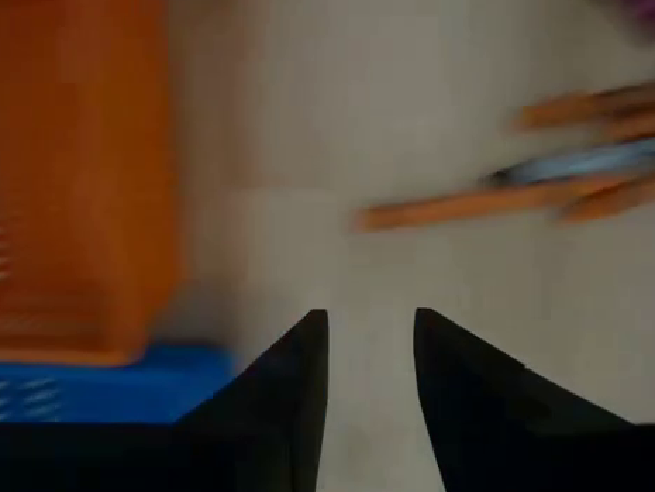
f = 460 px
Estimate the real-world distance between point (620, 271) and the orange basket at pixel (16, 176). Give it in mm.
Estimated: 257 millimeters.
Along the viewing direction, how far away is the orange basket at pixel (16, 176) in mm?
Maybe 208 millimeters.
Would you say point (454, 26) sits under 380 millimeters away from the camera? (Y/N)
Y.
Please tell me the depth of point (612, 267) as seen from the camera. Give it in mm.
That's 171 millimeters.
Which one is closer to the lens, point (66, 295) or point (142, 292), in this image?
Looks like point (142, 292).
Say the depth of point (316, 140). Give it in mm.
That's 185 millimeters.
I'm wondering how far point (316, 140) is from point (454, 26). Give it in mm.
About 66 millimeters apart.
